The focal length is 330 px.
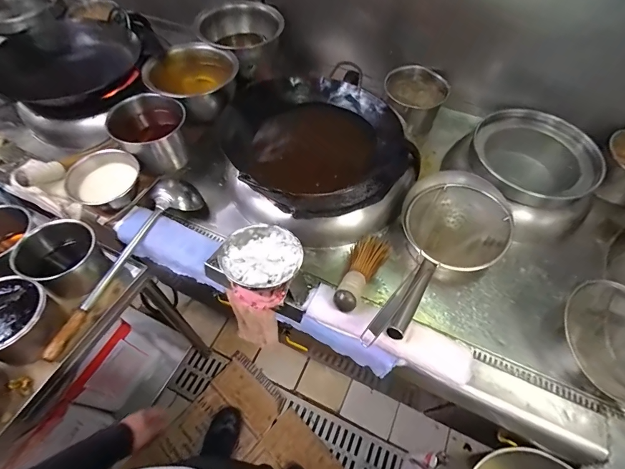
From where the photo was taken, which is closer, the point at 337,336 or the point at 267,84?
the point at 337,336

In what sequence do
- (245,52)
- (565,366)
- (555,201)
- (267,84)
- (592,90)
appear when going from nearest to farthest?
(565,366) → (555,201) → (267,84) → (245,52) → (592,90)

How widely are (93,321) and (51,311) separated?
8.5cm

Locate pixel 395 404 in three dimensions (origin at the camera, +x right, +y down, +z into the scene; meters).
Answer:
(0.330, 0.675, 1.306)

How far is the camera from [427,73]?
40.34 inches

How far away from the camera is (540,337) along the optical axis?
761 mm

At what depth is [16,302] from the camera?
0.680m

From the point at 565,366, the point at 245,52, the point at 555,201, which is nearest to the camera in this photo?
the point at 565,366

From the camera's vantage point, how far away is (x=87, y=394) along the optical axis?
3.101ft

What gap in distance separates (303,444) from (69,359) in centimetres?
91.5

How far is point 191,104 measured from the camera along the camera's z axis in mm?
940

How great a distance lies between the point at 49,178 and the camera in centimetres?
87.7

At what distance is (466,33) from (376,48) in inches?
14.00

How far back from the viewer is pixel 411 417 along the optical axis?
1.281 m

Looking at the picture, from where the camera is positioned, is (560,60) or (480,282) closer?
(480,282)

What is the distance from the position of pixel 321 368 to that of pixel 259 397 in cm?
27.3

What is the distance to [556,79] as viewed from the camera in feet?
4.010

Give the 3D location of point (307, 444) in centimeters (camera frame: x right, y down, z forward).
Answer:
(-2.0, 80.1, 125.6)

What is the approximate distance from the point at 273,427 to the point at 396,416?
1.579 feet

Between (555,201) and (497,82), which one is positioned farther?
(497,82)

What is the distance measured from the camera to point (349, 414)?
1313mm

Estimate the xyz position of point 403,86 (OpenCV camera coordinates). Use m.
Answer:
(0.287, -0.464, 1.036)

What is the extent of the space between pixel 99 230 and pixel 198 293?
66.6cm
